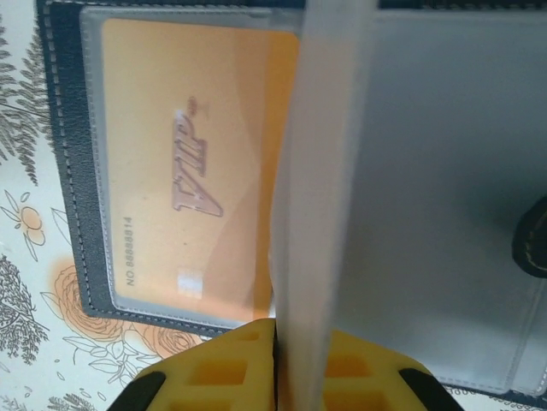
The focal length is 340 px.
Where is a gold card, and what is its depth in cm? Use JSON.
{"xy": [198, 94], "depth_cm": 9.1}
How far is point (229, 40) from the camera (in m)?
0.086
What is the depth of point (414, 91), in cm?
7.6
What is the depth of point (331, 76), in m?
0.077
